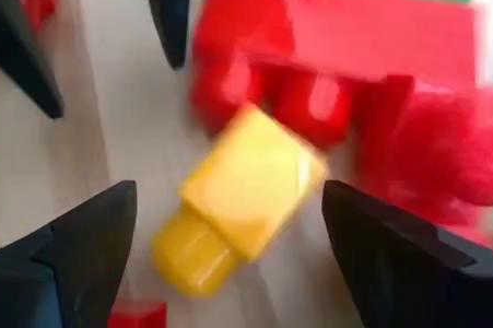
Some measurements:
- Could you tell me the width of the yellow block at <244, 191>?
- 1.2 inches.
- Work out how far the yellow block at <244, 191> is from the camera's viewpoint.
- 4.1 inches.
- real length of the yellow block at <244, 191>?
- 2.2 inches.
